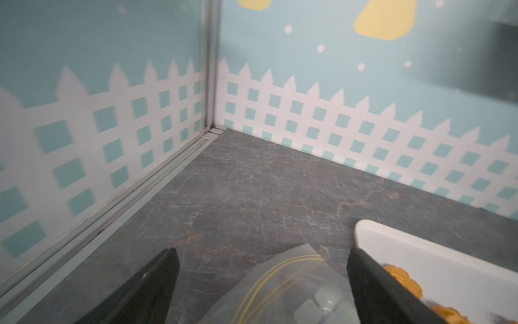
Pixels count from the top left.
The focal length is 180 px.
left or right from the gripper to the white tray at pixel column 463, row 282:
right
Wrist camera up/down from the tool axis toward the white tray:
down
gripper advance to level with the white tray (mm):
90
